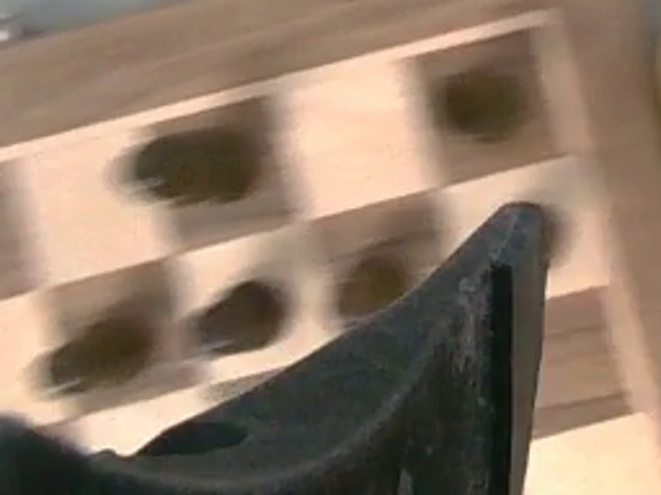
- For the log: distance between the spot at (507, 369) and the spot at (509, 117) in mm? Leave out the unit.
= 129
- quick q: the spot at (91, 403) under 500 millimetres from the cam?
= Yes
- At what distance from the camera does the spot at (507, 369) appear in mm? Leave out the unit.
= 130
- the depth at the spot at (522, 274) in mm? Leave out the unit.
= 143
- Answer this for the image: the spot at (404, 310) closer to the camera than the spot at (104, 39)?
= Yes
